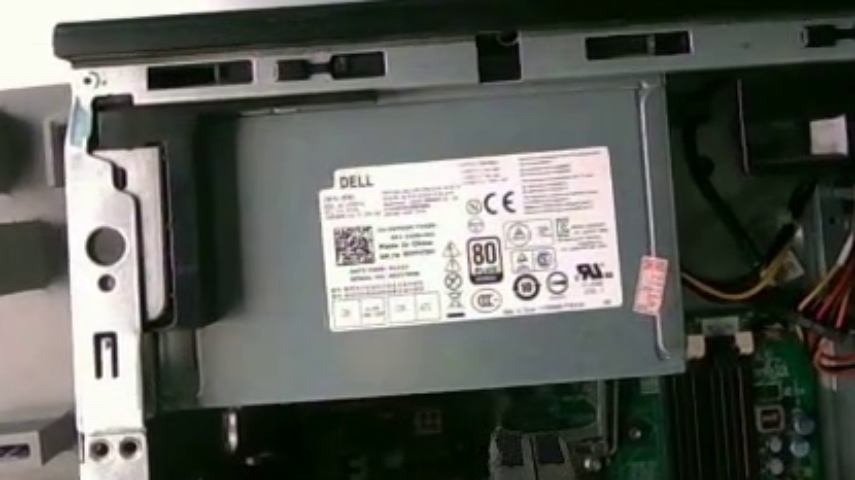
The white label near <479, 237> less wide than 1 inch? Answer: no
length the white label near <479, 237> please
Reply in plain English. Answer: Judging from the image, the white label near <479, 237> is about 3.0 inches long.
What depth does the camera see the small pink sticker near <652, 279> at? Reply in plain English. Answer: The camera's distance to the small pink sticker near <652, 279> comes out to 8.5 inches.
Please give distance of the white label near <479, 237> from the small pink sticker near <652, 279>. Reply in plain English. Answer: Taking depth into account, the white label near <479, 237> and the small pink sticker near <652, 279> are 1.8 inches apart.
